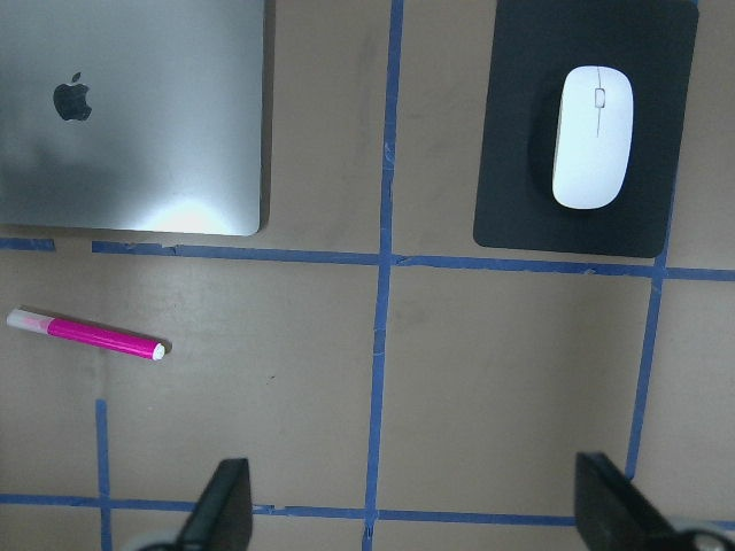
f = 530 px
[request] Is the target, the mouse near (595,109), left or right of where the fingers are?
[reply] Right.
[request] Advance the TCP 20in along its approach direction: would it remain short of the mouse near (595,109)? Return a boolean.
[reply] False
